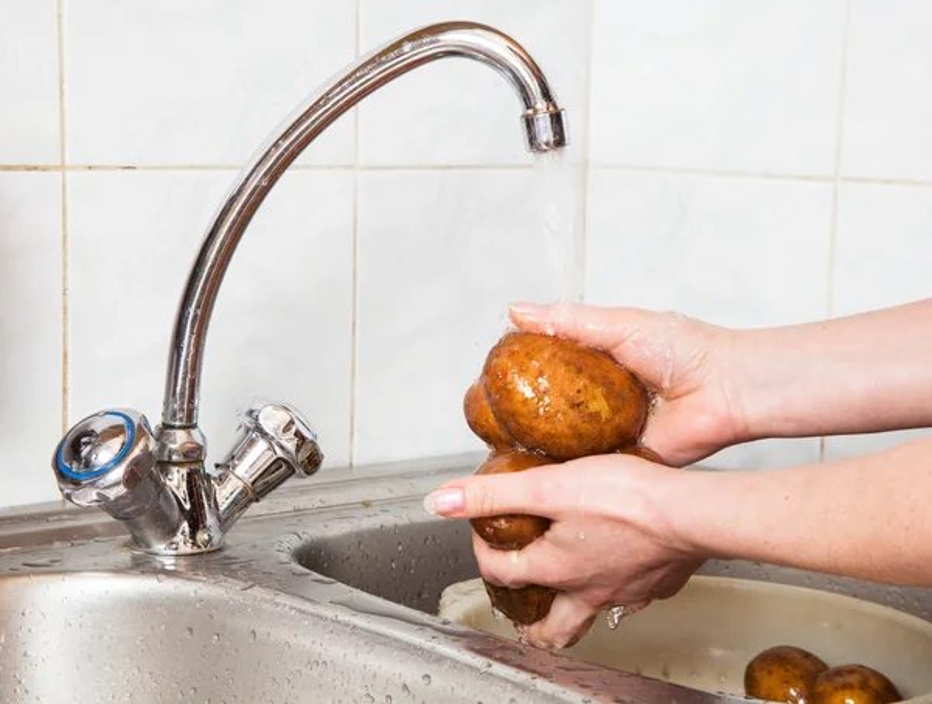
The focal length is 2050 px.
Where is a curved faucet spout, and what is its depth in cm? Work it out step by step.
Location: (299, 137)
Opposite edges: (162, 414), (497, 31)
Apparent size = √((497 - 162)² + (414 - 31)²) = 509 px
Physical size ≈ 23.3 cm
Distance from the camera = focal length · physical size / apparent size = 2050 · 23.3 / 509 = 93.8 cm
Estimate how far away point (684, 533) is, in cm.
83.8
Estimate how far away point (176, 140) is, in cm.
104.5
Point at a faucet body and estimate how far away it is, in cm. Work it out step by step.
Location: (267, 428)
Opposite edges: (128, 526), (468, 22)
Apparent size = √((468 - 128)² + (526 - 22)²) = 608 px
Physical size ≈ 27.9 cm
Distance from the camera = focal length · physical size / apparent size = 2050 · 27.9 / 608 = 94.1 cm
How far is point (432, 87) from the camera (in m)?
1.151
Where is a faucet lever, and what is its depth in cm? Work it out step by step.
Location: (117, 473)
Opposite edges: (76, 425), (165, 532)
Apparent size = √((165 - 76)² + (532 - 425)²) = 139 px
Physical size ≈ 6.3 cm
Distance from the camera = focal length · physical size / apparent size = 2050 · 6.3 / 139 = 92.9 cm
